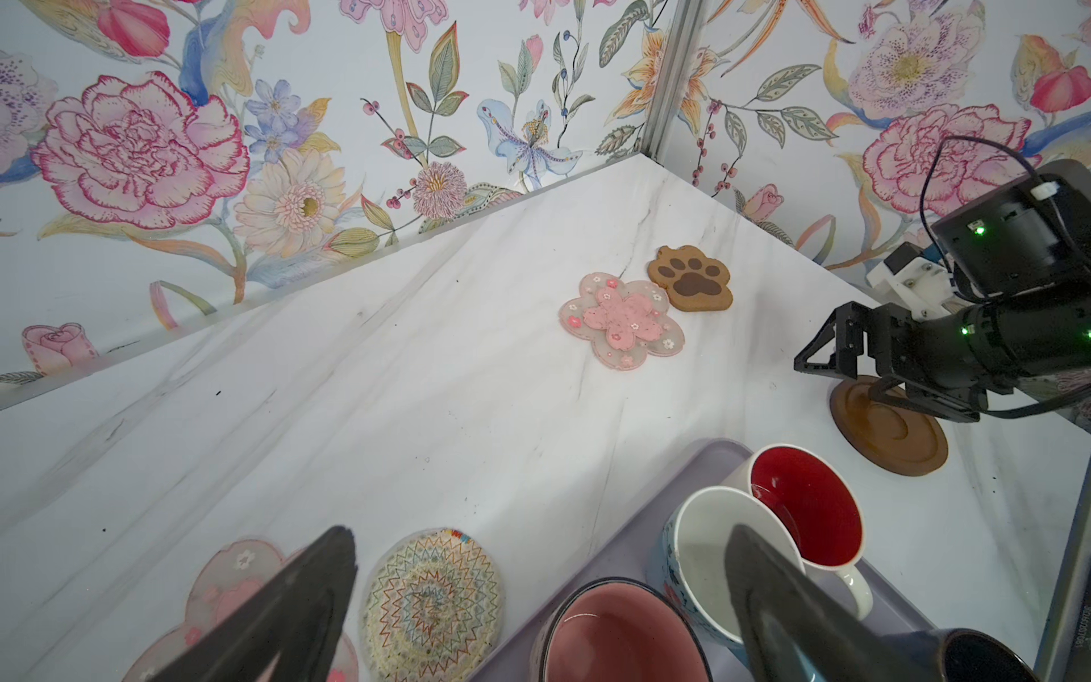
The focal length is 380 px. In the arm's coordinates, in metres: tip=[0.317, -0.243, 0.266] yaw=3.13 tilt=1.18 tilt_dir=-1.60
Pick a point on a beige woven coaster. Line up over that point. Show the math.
Beige woven coaster: at (433, 603)
Spot straight below the gripper: (519, 643)
Gap right in the image ≈ -0.066 m
Gap up in the image ≈ 0.024 m
Image right, in the arm's axes = (cos(yaw), sin(yaw)) = (cos(3.13), sin(3.13)) = (-1.000, 0.012)
Image up, in the arm's axes = (-sin(yaw), cos(yaw)) = (-0.012, -1.000)
Move = gap right * image right + gap up * image up = -0.066 * (-1.000, 0.012) + 0.024 * (-0.012, -1.000) = (0.066, -0.025) m
Target = tip + move = (0.317, -0.243) + (0.066, -0.025) = (0.383, -0.268) m
Length of the move = sqrt(0.066^2 + (-0.025)^2) = 0.071 m
Lined up before moving (within 0.02 m)? 0.071 >= 0.02, so no
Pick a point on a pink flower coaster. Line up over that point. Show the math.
Pink flower coaster: at (236, 584)
Spot straight below the gripper: (519, 643)
Gap right in the image ≈ -0.219 m
Gap up in the image ≈ 0.035 m
Image right, in the arm's axes = (cos(yaw), sin(yaw)) = (cos(3.13), sin(3.13)) = (-1.000, 0.012)
Image up, in the arm's axes = (-sin(yaw), cos(yaw)) = (-0.012, -1.000)
Move = gap right * image right + gap up * image up = -0.219 * (-1.000, 0.012) + 0.035 * (-0.012, -1.000) = (0.219, -0.038) m
Target = tip + move = (0.317, -0.243) + (0.219, -0.038) = (0.536, -0.281) m
Length of the move = sqrt(0.219^2 + (-0.038)^2) = 0.222 m
Lined up before moving (within 0.02 m)? 0.222 >= 0.02, so no
